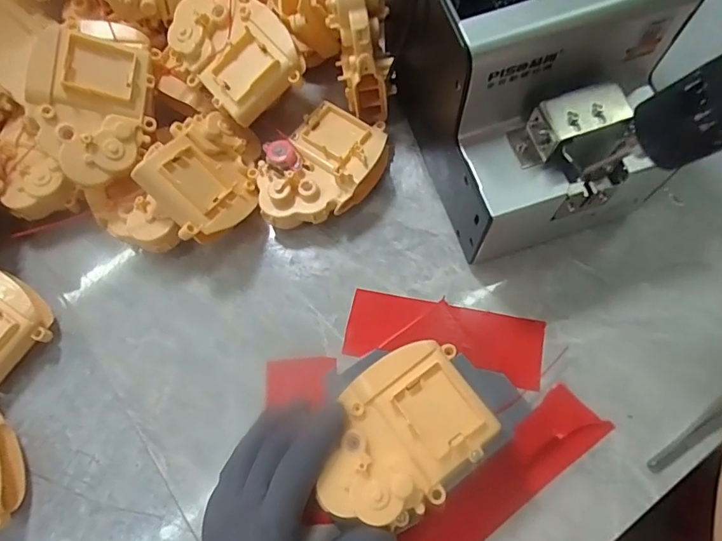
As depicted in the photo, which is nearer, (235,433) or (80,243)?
(235,433)

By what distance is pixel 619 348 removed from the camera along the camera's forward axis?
1.076 ft

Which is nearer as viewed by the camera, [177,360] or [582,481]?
[582,481]

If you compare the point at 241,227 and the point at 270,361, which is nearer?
the point at 270,361

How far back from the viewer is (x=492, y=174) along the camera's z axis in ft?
0.970

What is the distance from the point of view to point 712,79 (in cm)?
18.6

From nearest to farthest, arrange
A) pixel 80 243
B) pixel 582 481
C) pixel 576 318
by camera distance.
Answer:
pixel 582 481, pixel 576 318, pixel 80 243

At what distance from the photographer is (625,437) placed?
0.310 meters

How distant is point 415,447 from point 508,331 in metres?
0.115

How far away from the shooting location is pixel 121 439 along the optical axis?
0.323 metres

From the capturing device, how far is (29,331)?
32.2 centimetres

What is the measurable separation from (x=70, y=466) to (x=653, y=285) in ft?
1.332

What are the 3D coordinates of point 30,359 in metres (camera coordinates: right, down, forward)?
(-0.227, 0.061, 0.339)

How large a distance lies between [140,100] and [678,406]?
0.404 m

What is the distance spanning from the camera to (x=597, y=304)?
339mm

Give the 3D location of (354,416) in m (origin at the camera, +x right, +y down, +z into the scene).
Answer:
(-0.003, 0.079, 0.267)

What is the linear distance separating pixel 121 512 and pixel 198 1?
34.7 centimetres

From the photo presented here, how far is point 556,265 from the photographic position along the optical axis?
0.349 m

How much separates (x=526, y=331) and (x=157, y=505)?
26.2 centimetres

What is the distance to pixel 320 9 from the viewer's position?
338 mm

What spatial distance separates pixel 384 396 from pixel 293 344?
91 millimetres

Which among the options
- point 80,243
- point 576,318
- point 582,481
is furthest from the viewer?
point 80,243

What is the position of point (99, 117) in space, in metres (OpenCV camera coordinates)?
(-0.173, -0.102, 0.327)
